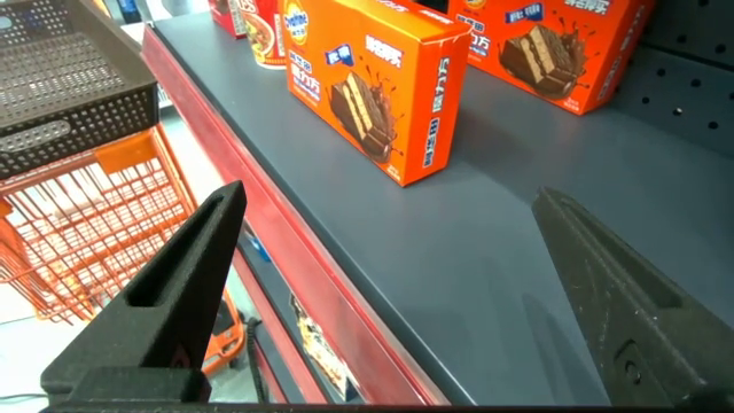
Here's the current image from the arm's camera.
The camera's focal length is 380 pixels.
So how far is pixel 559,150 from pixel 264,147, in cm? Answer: Somewhere around 23.9 cm.
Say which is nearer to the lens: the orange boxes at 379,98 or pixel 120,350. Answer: Pretty sure it's pixel 120,350.
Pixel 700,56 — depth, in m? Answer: 0.302 m, roughly.
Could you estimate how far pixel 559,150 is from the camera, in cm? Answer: Depth: 30.7 cm.
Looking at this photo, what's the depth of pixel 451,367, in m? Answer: Approximately 0.184 m.
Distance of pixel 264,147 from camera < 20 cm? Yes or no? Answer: no
